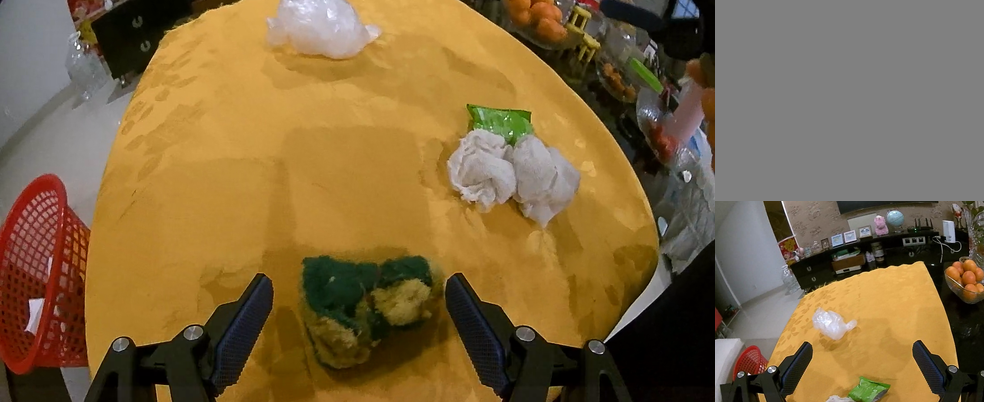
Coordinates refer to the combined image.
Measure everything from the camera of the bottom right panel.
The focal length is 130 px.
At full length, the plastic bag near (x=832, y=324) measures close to 0.098 meters.
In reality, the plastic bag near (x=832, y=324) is 0.065 meters wide.
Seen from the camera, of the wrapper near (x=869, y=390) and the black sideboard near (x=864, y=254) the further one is the black sideboard.
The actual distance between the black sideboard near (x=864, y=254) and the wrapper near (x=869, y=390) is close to 1.350 meters.
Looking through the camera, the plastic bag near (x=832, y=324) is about 0.301 meters away.
